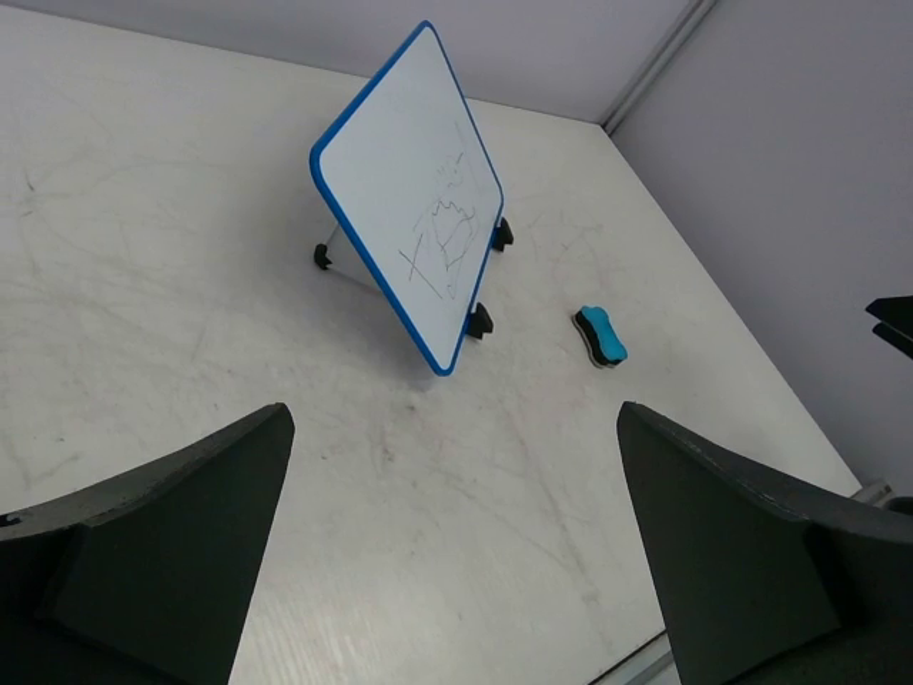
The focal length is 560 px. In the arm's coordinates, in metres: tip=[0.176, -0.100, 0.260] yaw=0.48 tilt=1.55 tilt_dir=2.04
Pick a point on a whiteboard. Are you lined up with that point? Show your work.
Whiteboard: pixel (401, 167)
Spot straight below the gripper: (272, 617)
Gap right in the picture ≈ 0.015 m
Gap up in the picture ≈ 0.313 m
Picture right, in the arm's axes = (cos(yaw), sin(yaw)) = (cos(0.48), sin(0.48)) = (0.887, 0.462)
Picture up, in the arm's axes = (-sin(yaw), cos(yaw)) = (-0.462, 0.887)
Move = gap right · picture right + gap up · picture up = 0.015 · (0.887, 0.462) + 0.313 · (-0.462, 0.887) = (-0.131, 0.285) m
New position = tip + move = (0.176, -0.100) + (-0.131, 0.285) = (0.045, 0.185) m
Length of the move = √((-0.131)² + 0.285²) = 0.314 m
Lined up (within 0.02 m)? 0.314 ≥ 0.02, so no
